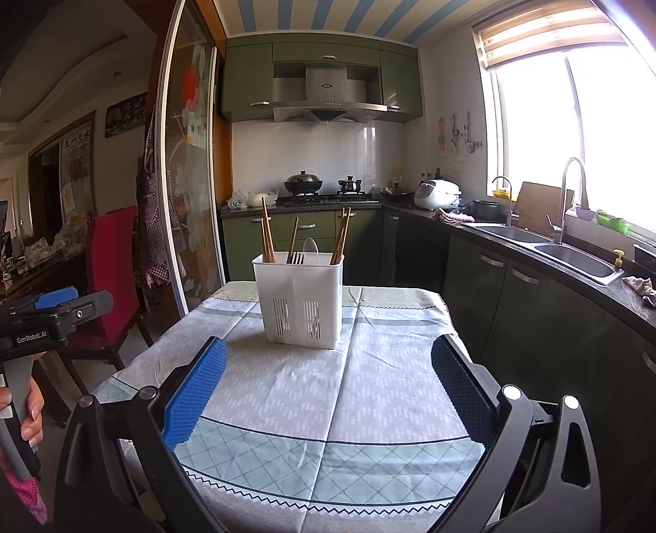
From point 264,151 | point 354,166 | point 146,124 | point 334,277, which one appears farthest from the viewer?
point 354,166

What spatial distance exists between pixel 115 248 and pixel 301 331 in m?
1.039

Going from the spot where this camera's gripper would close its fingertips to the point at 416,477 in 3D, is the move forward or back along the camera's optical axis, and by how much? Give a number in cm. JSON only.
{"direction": "forward", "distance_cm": 6.3}

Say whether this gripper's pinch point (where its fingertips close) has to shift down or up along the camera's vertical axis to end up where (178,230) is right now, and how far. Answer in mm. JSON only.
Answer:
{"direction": "up", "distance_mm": 226}

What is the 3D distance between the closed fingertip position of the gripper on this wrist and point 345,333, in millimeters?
353

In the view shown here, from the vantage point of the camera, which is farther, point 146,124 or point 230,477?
point 146,124

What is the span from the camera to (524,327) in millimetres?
674

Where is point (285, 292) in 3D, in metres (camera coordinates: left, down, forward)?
(0.064, 0.035, 0.398)

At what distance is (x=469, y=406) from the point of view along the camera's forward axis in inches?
2.76

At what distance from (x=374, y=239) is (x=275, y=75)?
70.03 inches

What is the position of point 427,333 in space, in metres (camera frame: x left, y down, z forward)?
(-0.196, 0.122, 0.451)

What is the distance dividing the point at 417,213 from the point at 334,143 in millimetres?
1250

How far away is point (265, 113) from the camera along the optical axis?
1819mm

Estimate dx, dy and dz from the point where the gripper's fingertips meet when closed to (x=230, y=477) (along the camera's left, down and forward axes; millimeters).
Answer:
(107, 193, 65)

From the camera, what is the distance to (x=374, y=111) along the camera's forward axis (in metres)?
1.758

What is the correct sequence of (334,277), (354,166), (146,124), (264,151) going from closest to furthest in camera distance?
(334,277)
(146,124)
(264,151)
(354,166)

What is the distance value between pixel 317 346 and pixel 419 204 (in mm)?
1488

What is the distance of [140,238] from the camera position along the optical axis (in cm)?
116.2

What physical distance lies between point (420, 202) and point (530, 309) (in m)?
1.133

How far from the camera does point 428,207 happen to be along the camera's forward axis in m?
1.561

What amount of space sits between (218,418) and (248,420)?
0.044m

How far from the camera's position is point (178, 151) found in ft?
3.261

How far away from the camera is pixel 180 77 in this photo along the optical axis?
32.84 inches

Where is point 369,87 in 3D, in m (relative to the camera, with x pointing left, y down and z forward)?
(-0.419, -1.749, 1.928)

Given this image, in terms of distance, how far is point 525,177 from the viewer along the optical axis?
3.797 ft

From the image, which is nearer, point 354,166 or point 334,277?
point 334,277
